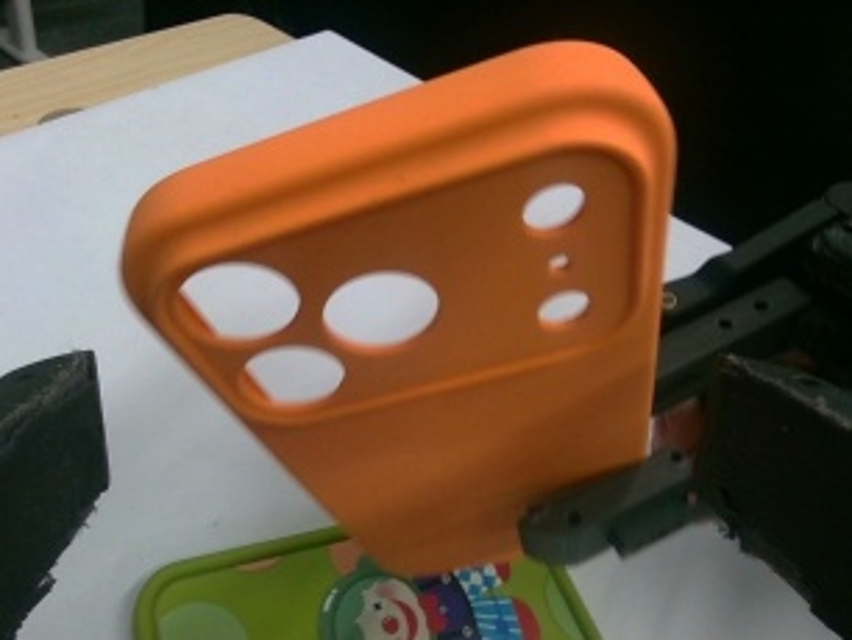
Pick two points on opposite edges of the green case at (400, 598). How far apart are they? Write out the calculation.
Real size ≈ 15.1 cm
Edge pixels: (140, 598), (577, 598)
Size in the image = 577 - 140 = 437 px
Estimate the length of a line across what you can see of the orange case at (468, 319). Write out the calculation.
Real size ≈ 6.9 cm
Edge pixels: (228, 405), (661, 251)
Size in the image = √((661 - 228)² + (405 - 251)²) = 460 px
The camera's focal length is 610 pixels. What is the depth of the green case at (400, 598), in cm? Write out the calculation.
Distance from the camera = focal length × real size / size in the image = 610 × 15.1 / 437 = 21.1 cm
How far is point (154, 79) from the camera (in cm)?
44.4
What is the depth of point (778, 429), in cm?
7.3
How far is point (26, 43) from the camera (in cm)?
153.7
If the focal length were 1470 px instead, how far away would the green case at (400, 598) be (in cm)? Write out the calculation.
Distance from the camera = focal length × real size / size in the image = 1470 × 15.1 / 437 = 50.8 cm
